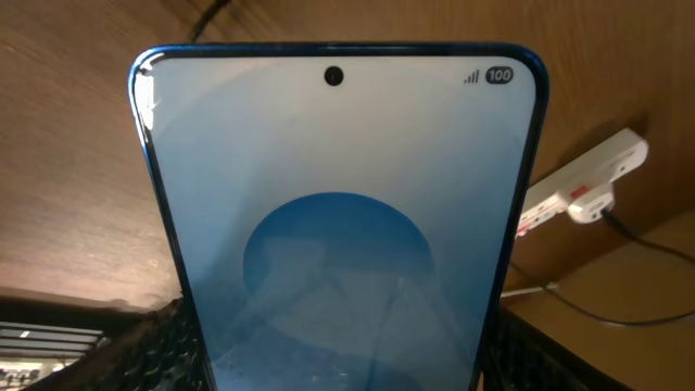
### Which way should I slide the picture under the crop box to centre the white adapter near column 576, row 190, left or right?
Left

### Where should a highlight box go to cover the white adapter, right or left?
Right

